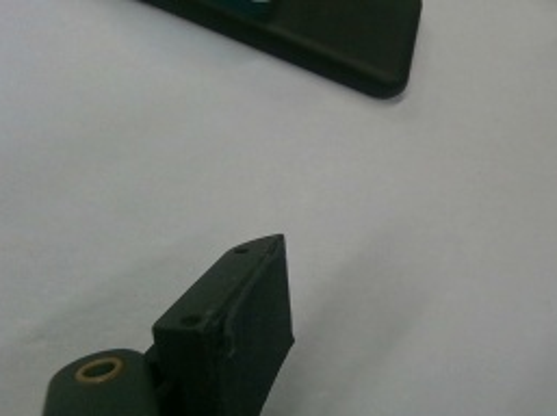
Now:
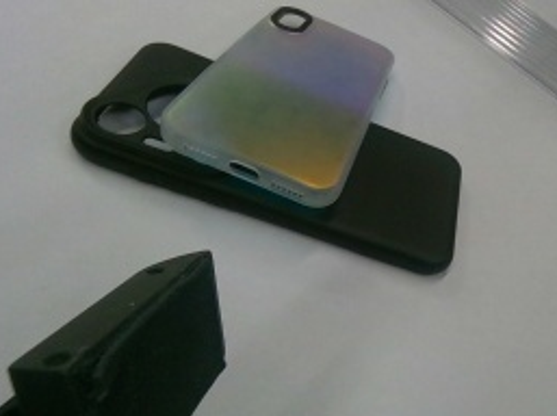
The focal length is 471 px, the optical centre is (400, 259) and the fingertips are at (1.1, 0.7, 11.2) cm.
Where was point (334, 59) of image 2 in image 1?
out of view
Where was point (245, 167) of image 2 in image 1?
out of view
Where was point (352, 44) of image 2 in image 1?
out of view
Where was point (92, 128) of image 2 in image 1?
out of view
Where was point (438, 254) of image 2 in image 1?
[391, 72]
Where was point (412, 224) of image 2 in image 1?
[363, 33]
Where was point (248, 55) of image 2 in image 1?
out of view
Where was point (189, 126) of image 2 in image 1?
out of view
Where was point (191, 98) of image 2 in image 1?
out of view
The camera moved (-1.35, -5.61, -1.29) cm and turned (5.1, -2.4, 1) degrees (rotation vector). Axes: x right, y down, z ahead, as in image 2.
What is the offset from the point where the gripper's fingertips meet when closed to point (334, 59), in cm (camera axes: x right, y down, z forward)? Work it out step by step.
Same point in image 1: out of view, so can't triangulate
Depth ≈ 24.7 cm
Right of the camera = (x - centre x) · depth / focal length = (334 - 400) · 24.7 / 471 = -3.5 cm
Down from the camera = (y - centre y) · depth / focal length = (59 - 259) · 24.7 / 471 = -10.5 cm
From the fingertips = (right, down, depth) - fingertips = (-3.5, -10.5, 24.7) - (1.1, 0.7, 11.2) = (-4.6, -11.2, 13.5) cm
Is that point where the fingertips would close? no
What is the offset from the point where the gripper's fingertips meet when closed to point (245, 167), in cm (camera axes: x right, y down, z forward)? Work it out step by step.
Same point in image 1: out of view, so can't triangulate
Depth ≈ 18.3 cm
Right of the camera = (x - centre x) · depth / focal length = (245 - 400) · 18.3 / 471 = -6.0 cm
Down from the camera = (y - centre y) · depth / focal length = (167 - 259) · 18.3 / 471 = -3.6 cm
From the fingertips = (right, down, depth) - fingertips = (-6.0, -3.6, 18.3) - (1.1, 0.7, 11.2) = (-7.1, -4.3, 7.1) cm
Is that point where the fingertips would close? no
